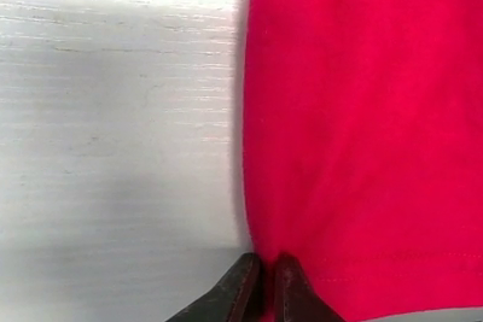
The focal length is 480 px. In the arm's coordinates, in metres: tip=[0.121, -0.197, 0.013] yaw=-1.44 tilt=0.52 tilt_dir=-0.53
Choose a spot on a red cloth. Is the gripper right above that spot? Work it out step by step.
Red cloth: pixel (461, 88)
Where the gripper would land: (268, 266)
Gap right in the image ≈ 0.058 m
Gap up in the image ≈ 0.052 m
Image right, in the arm's axes = (cos(yaw), sin(yaw)) = (cos(-1.44), sin(-1.44)) = (0.130, -0.991)
Image up, in the arm's axes = (-sin(yaw), cos(yaw)) = (0.991, 0.130)
Move = gap right · image right + gap up · image up = 0.058 · (0.130, -0.991) + 0.052 · (0.991, 0.130) = (0.059, -0.051) m
Target = tip + move = (0.121, -0.197) + (0.059, -0.051) = (0.180, -0.248) m
Distance to move = √(0.059² + (-0.051)²) = 0.078 m
Lined up (within 0.02 m)? 0.078 ≥ 0.02, so no
